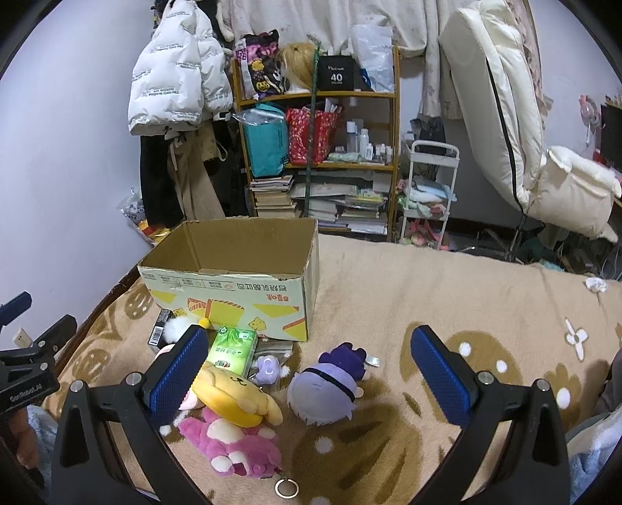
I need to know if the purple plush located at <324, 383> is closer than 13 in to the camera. yes
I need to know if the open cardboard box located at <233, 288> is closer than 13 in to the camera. yes
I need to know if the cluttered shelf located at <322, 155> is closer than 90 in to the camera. yes
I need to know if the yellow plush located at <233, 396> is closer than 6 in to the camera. no
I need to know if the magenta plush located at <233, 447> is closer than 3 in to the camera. no
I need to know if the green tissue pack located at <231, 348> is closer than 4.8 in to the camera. no
